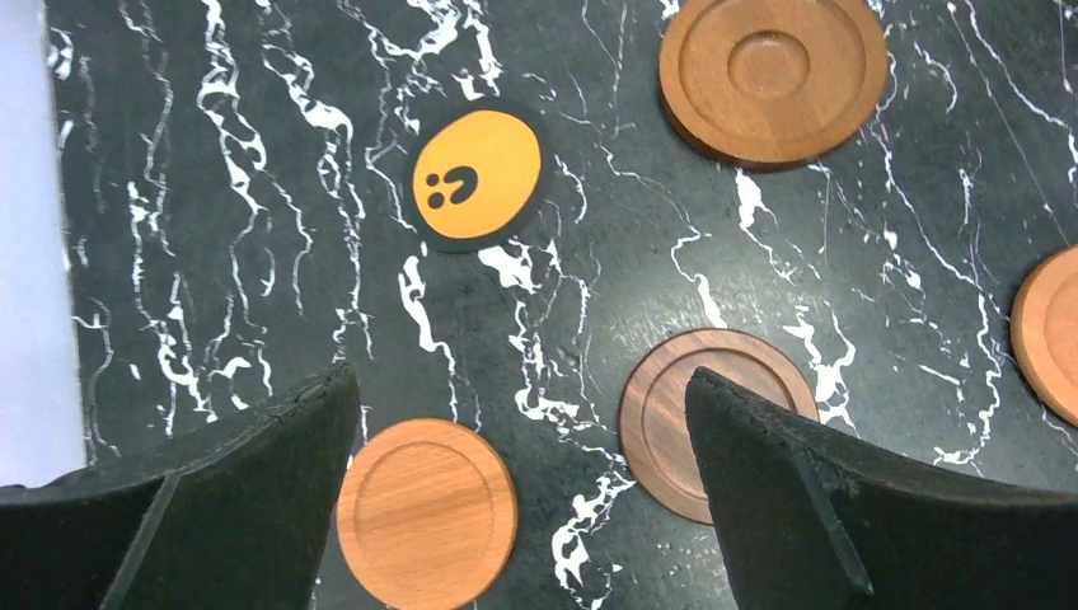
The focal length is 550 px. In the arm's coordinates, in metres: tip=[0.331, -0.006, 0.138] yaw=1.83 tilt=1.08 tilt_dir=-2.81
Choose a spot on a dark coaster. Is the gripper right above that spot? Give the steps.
Dark coaster: at (661, 425)
Where the gripper would land: (557, 396)
Offset right in the image ~ 0.048 m
Offset up in the image ~ -0.014 m
Image right, in the arm's axes = (cos(yaw), sin(yaw)) = (cos(1.83), sin(1.83)) = (-0.256, 0.967)
Image up, in the arm's axes = (-sin(yaw), cos(yaw)) = (-0.967, -0.256)
Move = offset right * image right + offset up * image up = 0.048 * (-0.256, 0.967) + (-0.014) * (-0.967, -0.256) = (0.001, 0.050) m
New position = tip + move = (0.331, -0.006) + (0.001, 0.050) = (0.332, 0.044) m
Length of the move = sqrt(0.001**2 + 0.050**2) = 0.050 m
Lined up (within 0.02 m)? 0.050 >= 0.02, so no
